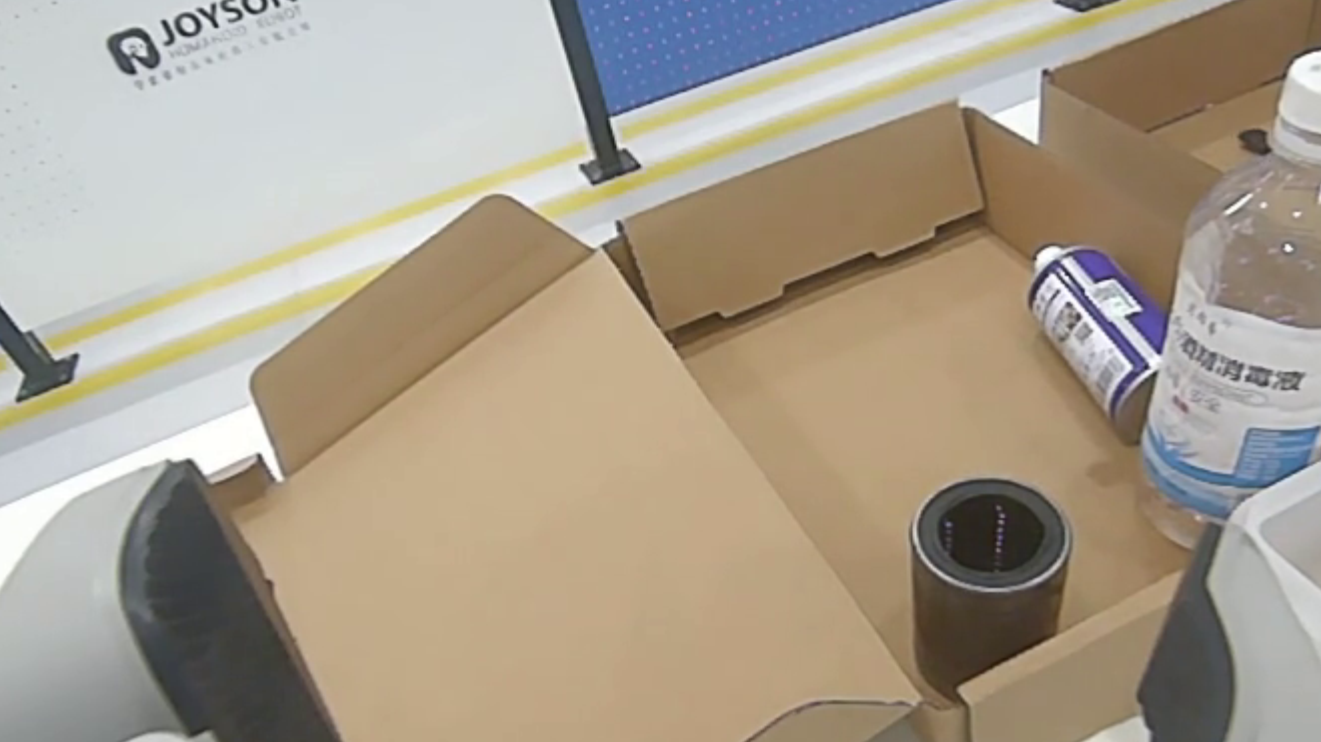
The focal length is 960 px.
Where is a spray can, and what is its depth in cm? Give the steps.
Pixel: (1087, 305)
Opposite edges: (1066, 360), (1147, 298)
Size in the image = sqrt((1147 - 1066)^2 + (360 - 298)^2) = 102 px
Physical size ≈ 4.3 cm
Distance from the camera = focal length * physical size / size in the image = 960 * 4.3 / 102 = 40.5 cm
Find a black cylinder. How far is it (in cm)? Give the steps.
Pixel: (989, 541)
Opposite edges: (914, 588), (1064, 583)
Size in the image = sqrt((1064 - 914)^2 + (588 - 583)^2) = 150 px
Physical size ≈ 4.6 cm
Distance from the camera = focal length * physical size / size in the image = 960 * 4.6 / 150 = 29.4 cm
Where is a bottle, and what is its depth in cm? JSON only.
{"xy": [1291, 261], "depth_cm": 28.1}
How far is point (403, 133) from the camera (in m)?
2.313
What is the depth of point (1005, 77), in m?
2.411
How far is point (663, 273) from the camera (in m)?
0.505
